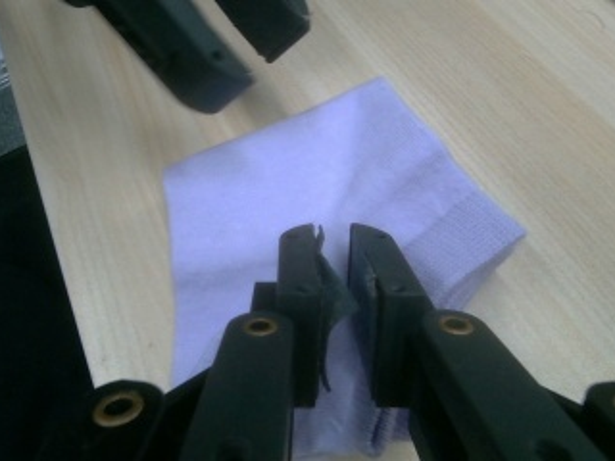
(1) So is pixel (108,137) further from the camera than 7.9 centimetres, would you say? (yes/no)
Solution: Yes
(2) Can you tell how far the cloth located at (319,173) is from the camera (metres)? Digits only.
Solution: 0.140
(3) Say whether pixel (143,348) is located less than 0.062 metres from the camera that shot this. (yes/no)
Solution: No
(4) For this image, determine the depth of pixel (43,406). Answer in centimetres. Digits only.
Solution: 20.3
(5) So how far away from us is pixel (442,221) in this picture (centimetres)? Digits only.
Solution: 10.7
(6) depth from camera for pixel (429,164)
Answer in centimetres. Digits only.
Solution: 13.3
